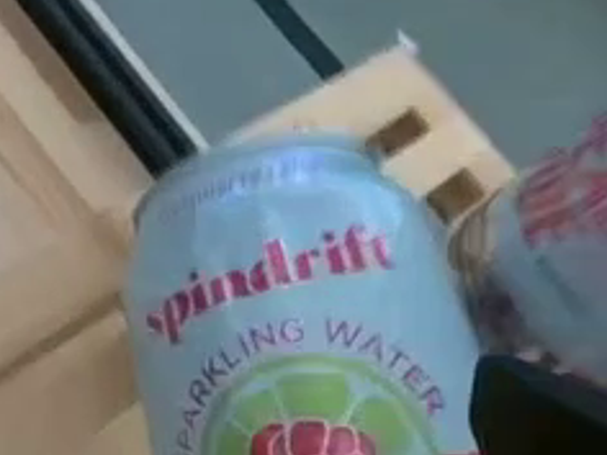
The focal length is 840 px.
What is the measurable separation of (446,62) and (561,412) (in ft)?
6.107

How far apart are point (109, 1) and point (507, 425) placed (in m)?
1.573

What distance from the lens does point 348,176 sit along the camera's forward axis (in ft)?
0.529

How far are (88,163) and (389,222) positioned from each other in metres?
0.273

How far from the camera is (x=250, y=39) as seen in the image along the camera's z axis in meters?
1.675

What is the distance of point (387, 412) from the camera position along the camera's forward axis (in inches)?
5.66

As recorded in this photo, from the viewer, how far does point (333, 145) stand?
0.543ft

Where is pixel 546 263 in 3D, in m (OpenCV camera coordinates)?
(0.048, 0.008, 0.187)

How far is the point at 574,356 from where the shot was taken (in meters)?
0.191

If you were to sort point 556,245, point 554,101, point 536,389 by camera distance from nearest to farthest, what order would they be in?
point 536,389 < point 556,245 < point 554,101

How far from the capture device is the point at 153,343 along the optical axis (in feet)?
0.504

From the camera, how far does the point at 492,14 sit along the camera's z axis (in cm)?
205.0

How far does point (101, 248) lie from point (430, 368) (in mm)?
87

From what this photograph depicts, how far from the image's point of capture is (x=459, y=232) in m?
0.213

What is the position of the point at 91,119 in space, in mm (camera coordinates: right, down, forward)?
(-108, -56, 415)

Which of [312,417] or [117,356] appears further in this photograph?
[117,356]

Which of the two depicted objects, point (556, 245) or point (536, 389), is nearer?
point (536, 389)

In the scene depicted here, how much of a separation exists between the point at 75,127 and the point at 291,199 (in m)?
0.283

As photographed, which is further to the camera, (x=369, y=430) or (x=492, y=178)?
(x=492, y=178)

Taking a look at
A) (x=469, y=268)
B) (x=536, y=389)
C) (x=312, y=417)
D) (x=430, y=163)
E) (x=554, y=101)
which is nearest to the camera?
(x=536, y=389)

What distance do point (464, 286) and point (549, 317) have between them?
2.2 cm

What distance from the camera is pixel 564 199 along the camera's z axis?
18.3 cm

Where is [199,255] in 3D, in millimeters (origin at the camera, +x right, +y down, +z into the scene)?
(-19, 5, 148)
